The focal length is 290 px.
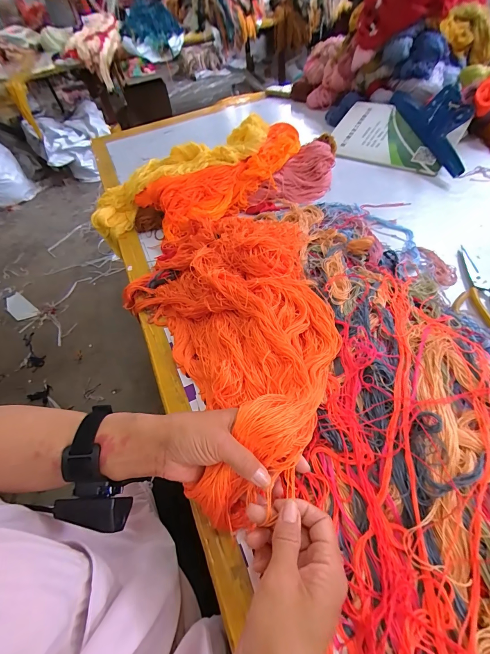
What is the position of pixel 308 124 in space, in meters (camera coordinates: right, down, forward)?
(0.231, -0.731, 1.052)

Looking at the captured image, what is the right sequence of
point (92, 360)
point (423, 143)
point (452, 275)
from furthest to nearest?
point (92, 360) → point (423, 143) → point (452, 275)

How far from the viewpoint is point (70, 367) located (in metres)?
1.339

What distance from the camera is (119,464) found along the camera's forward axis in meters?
0.278

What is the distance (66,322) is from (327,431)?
156.3cm

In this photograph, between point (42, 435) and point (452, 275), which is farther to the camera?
point (452, 275)

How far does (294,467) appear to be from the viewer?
0.912 feet

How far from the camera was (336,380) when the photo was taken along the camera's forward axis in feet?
1.199

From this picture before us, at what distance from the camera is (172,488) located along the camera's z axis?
24.34 inches

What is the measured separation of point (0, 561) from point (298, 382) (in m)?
0.285

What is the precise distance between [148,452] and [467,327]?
43.7 centimetres

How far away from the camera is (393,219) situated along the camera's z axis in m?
0.600

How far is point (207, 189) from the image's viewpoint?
622mm

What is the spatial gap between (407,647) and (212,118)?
57.81 inches

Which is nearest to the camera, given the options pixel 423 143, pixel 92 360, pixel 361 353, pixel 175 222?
pixel 361 353

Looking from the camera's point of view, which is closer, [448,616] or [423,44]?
[448,616]

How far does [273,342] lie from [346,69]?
1.046 meters

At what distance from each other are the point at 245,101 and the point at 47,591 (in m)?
1.490

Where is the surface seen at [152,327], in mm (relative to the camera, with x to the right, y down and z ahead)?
(-157, 0, 490)

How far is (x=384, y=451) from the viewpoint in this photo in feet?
1.022

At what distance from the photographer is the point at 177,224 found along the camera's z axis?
24.52 inches

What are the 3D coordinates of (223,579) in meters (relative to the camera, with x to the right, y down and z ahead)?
(-0.021, 0.248, 0.285)

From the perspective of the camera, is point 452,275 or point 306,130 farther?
point 306,130
